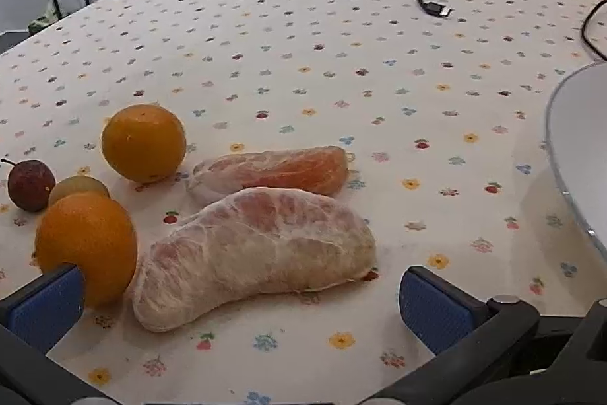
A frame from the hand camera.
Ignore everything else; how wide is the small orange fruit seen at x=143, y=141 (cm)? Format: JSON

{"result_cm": 4.0}

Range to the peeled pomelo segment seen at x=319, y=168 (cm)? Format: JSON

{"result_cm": 20.1}

